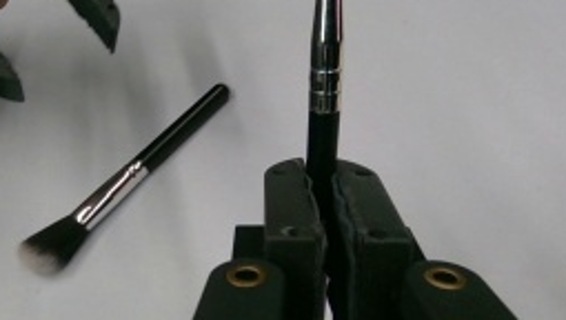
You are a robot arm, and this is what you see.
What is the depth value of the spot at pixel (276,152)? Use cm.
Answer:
27.6 cm
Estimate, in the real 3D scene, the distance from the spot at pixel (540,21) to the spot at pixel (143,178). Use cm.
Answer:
26.5 cm
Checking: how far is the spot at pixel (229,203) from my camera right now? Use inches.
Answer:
10.2 in
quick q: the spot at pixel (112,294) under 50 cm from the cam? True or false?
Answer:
true
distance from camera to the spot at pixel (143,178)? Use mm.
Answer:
275 mm
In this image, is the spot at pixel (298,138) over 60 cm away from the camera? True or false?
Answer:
false
